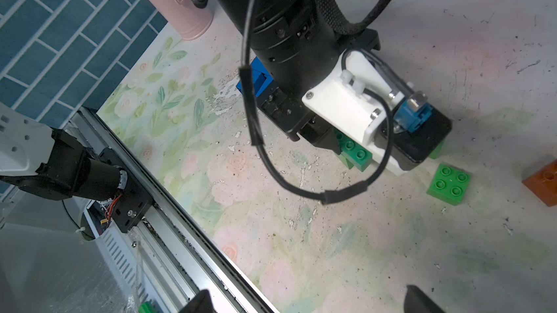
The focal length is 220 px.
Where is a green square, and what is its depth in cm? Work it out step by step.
Pixel: (448, 184)
Edges: (442, 200), (457, 168)
Size in the image = sqrt((457 - 442)^2 + (200 - 168)^2) = 35 px
True size: about 3.7 cm
Distance from the camera = focal length * true size / size in the image = 220 * 3.7 / 35 = 23.3 cm
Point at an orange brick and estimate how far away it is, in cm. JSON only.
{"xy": [556, 181], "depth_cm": 21.2}
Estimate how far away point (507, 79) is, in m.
0.270
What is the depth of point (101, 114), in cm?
53.9
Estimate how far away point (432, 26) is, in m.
0.325
